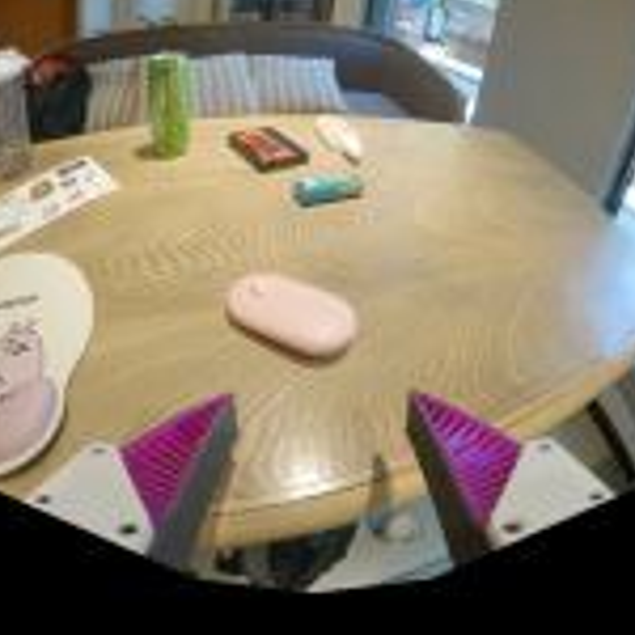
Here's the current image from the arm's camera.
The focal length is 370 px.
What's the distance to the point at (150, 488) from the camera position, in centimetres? 8.8
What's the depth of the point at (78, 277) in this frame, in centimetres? 29.6
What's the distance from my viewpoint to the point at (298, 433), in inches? 9.5
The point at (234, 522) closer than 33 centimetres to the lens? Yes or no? Yes
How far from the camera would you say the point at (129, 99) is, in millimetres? 1015
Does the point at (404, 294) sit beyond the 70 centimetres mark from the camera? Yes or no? No
